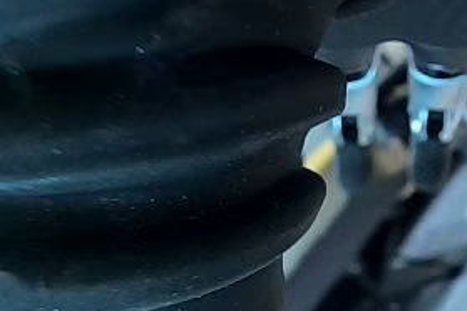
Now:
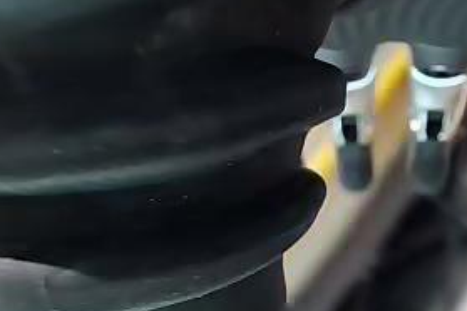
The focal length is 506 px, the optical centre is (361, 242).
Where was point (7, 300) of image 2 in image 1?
on the gripper
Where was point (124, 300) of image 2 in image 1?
on the gripper
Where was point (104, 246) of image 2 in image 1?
on the gripper
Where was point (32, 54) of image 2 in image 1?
on the gripper
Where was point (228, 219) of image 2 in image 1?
on the gripper
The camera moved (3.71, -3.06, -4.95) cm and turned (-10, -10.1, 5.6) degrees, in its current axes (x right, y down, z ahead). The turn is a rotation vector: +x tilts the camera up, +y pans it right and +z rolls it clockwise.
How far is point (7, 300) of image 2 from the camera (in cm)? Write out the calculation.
In image 1: it moves with the camera, so can't triangulate
Depth by eye ≈ 5.4 cm
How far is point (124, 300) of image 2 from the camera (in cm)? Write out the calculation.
In image 1: it moves with the camera, so can't triangulate
Depth by eye ≈ 5.5 cm
